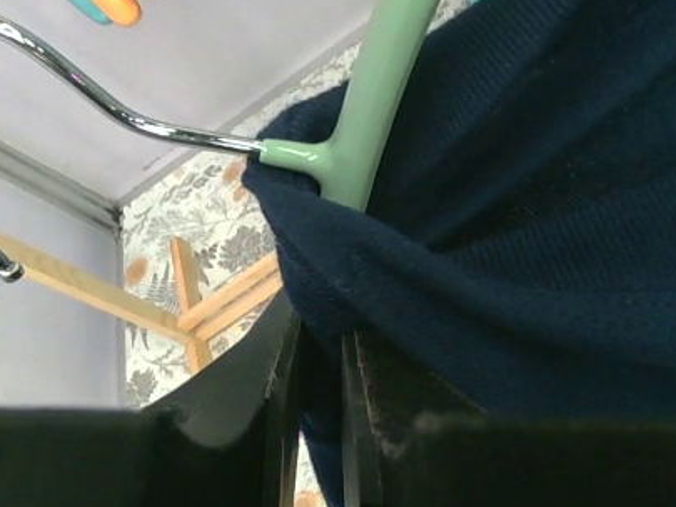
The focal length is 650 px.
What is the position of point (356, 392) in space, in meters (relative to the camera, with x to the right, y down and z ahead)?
(0.002, 0.019, 0.088)

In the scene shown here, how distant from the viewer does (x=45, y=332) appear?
29.77 inches

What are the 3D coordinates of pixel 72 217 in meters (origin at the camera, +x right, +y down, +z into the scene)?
(-0.367, -0.050, 0.892)

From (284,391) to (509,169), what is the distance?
2.28 inches

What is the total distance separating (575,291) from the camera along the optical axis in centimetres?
12.0

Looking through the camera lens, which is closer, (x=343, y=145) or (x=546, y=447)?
(x=546, y=447)

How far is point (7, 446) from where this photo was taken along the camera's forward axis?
0.113ft

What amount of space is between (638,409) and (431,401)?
61mm

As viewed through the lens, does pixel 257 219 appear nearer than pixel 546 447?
No

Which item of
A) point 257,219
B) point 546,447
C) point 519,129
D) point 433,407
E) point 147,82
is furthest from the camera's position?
point 147,82

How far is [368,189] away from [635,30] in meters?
0.05

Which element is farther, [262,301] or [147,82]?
[147,82]

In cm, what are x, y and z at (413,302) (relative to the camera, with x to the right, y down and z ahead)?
(1.2, 0.8, 10.7)

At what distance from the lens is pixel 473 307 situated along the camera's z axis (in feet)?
0.35

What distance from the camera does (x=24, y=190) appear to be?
0.84 metres

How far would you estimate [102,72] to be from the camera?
76.3 centimetres

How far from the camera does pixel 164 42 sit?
0.75m

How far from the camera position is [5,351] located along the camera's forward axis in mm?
699

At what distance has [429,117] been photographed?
108mm

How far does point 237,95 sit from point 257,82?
0.107ft

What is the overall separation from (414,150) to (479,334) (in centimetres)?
3.3

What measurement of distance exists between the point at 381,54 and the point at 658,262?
0.07m

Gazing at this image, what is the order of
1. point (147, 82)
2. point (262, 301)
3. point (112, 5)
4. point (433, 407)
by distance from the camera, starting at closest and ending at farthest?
1. point (433, 407)
2. point (112, 5)
3. point (262, 301)
4. point (147, 82)
